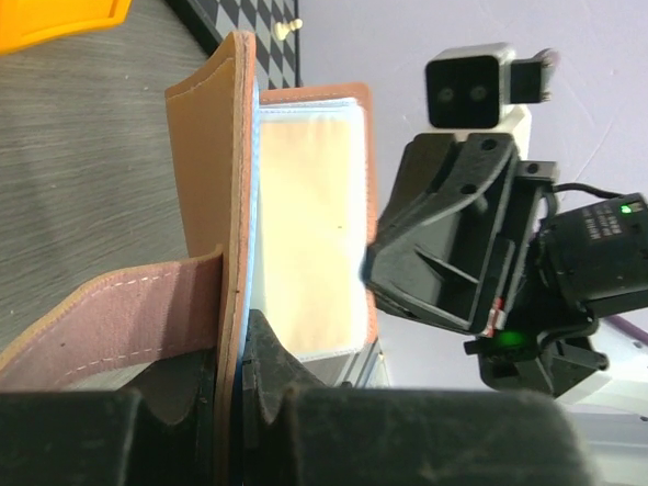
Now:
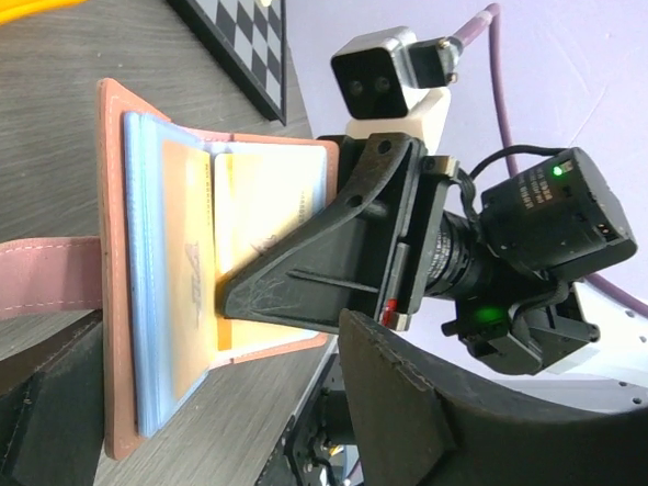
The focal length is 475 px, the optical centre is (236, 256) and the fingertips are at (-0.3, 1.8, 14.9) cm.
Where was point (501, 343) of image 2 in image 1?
[525, 367]
